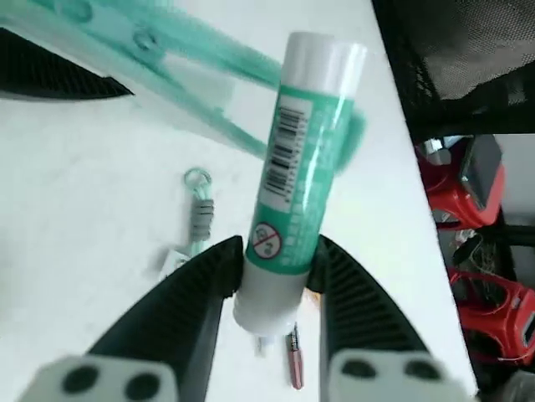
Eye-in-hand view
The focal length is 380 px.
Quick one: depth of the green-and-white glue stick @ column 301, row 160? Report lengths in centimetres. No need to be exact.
11 centimetres
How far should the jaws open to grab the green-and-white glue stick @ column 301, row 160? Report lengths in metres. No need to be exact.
0.02 metres
